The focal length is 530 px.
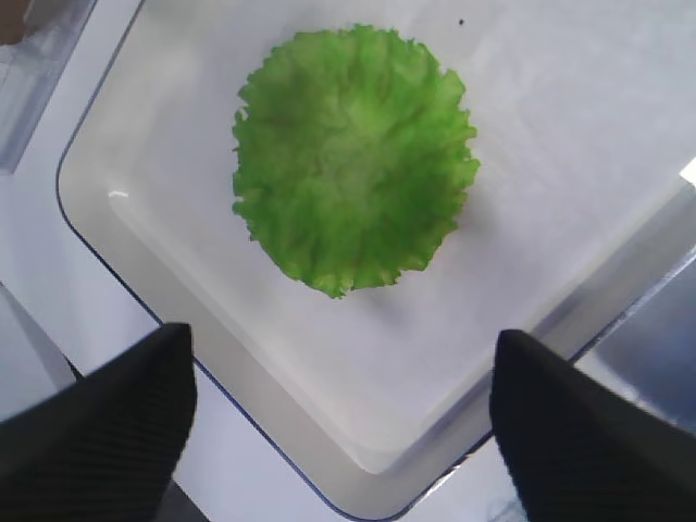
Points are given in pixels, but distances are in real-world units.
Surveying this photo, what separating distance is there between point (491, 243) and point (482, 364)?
0.185 feet

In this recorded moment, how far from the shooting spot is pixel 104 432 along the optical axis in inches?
3.16

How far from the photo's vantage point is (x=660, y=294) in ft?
0.703

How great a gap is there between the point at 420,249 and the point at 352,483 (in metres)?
0.127

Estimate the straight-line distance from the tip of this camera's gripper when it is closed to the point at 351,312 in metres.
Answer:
0.141

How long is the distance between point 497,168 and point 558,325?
0.072 m

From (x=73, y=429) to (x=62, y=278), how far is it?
30.1 centimetres

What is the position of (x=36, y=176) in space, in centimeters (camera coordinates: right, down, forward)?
(-19.6, -4.2, 33.5)

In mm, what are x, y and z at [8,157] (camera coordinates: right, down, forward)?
(-218, -56, 341)

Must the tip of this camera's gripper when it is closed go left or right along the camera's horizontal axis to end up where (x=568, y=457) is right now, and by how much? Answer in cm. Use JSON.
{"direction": "right", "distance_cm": 3.5}

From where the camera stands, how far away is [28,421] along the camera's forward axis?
7.6 cm

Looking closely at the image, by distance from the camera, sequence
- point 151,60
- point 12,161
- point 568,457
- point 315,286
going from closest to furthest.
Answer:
point 568,457
point 315,286
point 151,60
point 12,161

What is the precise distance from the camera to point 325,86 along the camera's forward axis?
9.10 inches

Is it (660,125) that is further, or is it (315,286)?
(315,286)

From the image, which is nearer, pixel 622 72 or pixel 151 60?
pixel 622 72

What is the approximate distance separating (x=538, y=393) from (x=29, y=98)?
1.132 feet

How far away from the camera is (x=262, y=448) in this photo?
298 mm

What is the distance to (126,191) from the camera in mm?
306

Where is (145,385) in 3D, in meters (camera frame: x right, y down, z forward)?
(-0.036, 0.025, 0.094)

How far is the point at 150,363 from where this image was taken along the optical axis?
0.317 feet

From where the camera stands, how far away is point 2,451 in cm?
6.8

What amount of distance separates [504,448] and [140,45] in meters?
0.248

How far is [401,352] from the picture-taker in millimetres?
256

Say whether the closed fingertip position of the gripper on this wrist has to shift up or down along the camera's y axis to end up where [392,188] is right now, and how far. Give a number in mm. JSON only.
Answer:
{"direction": "up", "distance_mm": 49}

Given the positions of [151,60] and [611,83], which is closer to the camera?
[611,83]

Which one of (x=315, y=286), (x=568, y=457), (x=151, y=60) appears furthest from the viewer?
(x=151, y=60)

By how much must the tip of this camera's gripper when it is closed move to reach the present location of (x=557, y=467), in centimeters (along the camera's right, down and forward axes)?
(3.5, 1.2, -3.2)
